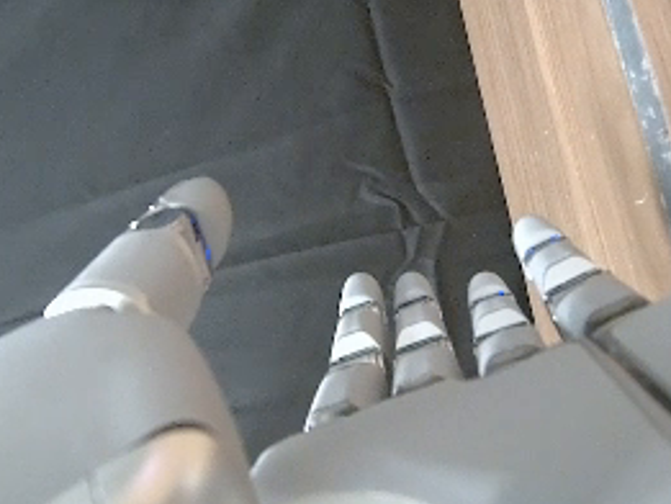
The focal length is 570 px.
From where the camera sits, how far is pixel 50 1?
0.595m

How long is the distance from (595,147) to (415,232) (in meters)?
0.204

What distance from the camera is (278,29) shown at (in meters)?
0.535

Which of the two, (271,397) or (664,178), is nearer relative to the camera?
(664,178)

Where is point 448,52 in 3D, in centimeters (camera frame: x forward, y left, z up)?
(50.3, -10.0, 16.2)

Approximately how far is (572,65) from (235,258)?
29.7cm

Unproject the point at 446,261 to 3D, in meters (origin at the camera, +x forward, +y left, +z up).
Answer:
(0.453, -0.088, -0.007)

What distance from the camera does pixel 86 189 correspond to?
1.715 ft

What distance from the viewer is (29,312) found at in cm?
49.8

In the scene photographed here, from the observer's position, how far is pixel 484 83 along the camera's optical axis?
1.553 feet

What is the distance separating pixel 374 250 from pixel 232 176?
140 millimetres

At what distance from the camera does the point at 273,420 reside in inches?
17.46

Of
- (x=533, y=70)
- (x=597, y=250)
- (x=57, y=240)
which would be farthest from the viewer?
(x=57, y=240)

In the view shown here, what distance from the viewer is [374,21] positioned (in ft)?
1.706

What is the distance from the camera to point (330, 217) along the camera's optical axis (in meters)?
0.477

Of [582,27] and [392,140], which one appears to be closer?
[582,27]

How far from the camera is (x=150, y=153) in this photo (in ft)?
1.711

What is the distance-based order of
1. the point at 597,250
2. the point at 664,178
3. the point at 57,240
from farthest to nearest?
1. the point at 57,240
2. the point at 597,250
3. the point at 664,178

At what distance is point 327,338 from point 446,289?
0.327 feet

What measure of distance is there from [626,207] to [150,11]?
19.24 inches

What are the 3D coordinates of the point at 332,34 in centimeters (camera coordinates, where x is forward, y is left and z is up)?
(52.4, 0.2, 18.3)

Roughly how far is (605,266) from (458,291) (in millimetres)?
169

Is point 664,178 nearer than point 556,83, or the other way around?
point 664,178
